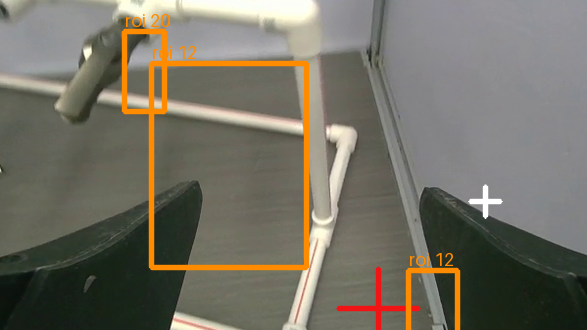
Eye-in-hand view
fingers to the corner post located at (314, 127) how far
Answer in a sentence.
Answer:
Measured from the fingertips, the corner post located at (314, 127) is 26.8cm away.
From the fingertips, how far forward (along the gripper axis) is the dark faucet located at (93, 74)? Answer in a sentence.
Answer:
Only counting the approach direction, the dark faucet located at (93, 74) is forward of the fingertip plane by 10.7cm.
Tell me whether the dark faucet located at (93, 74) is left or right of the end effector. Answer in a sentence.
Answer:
To grasp the dark faucet located at (93, 74), the jaws have to slide left.
